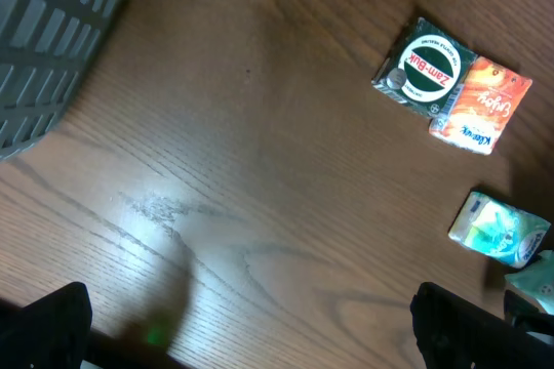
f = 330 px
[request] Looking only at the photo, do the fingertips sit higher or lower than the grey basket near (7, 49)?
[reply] Lower.
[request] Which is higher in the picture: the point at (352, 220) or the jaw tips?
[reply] The point at (352, 220).
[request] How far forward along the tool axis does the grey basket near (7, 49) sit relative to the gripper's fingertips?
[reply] Roughly 4.3 inches.
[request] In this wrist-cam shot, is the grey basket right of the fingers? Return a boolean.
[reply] False
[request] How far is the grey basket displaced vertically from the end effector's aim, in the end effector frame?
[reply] 2.4 inches up.
